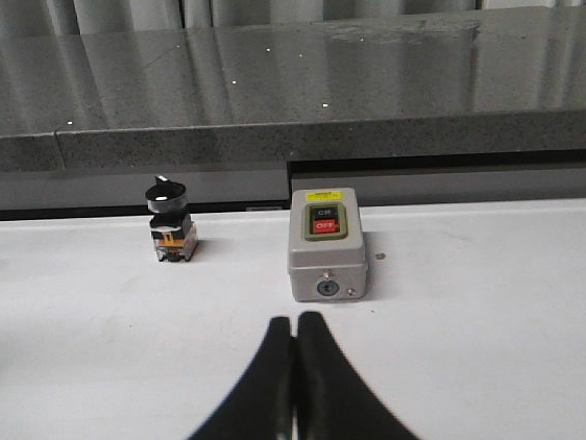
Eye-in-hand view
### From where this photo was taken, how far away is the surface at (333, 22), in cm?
It's 97.5 cm away.

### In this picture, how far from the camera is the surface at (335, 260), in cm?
Estimated at 37.3 cm.

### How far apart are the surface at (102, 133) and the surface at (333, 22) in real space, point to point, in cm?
Approximately 62.2 cm.

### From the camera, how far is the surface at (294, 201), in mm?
437 mm, roughly.

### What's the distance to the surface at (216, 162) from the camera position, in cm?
Somewhere near 50.1 cm.

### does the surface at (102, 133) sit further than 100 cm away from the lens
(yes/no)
No

